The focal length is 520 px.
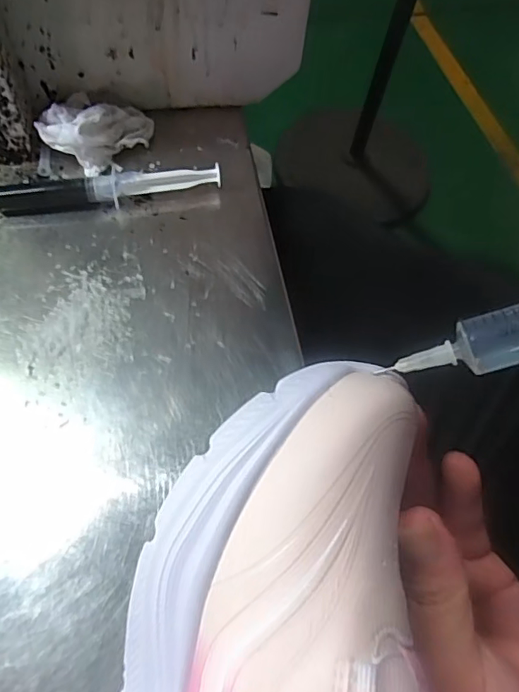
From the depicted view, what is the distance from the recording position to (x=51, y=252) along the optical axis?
0.317 m

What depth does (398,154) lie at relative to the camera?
124.1cm

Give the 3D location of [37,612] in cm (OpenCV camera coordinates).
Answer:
(-9.7, 11.3, 24.3)

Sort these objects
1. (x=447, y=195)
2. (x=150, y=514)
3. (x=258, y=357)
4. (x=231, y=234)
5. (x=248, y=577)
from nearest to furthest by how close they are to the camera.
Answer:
(x=248, y=577), (x=150, y=514), (x=258, y=357), (x=231, y=234), (x=447, y=195)

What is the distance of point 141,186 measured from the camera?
330 millimetres

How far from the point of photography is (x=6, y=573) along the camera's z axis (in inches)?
9.74

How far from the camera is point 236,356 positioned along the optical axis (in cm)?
30.1

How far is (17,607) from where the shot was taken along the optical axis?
24.3 centimetres

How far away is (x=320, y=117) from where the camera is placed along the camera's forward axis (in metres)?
1.168

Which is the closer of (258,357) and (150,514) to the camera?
(150,514)

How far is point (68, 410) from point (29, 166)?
0.180 m

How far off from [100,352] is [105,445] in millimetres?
51

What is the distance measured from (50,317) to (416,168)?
46.30 inches

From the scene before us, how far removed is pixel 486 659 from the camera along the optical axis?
0.602 feet

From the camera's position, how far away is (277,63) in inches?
14.00

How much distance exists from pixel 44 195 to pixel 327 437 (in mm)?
262

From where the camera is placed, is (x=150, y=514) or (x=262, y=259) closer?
(x=150, y=514)

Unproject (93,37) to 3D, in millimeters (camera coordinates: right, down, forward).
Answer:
(-109, -203, 312)

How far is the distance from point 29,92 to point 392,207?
1.052m

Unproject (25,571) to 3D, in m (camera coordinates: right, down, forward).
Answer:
(-0.105, 0.098, 0.248)

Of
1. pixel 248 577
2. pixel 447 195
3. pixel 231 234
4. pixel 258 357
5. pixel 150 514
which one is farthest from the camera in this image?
pixel 447 195

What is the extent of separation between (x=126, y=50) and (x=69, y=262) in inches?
5.93

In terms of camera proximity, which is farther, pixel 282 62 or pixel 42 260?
pixel 282 62
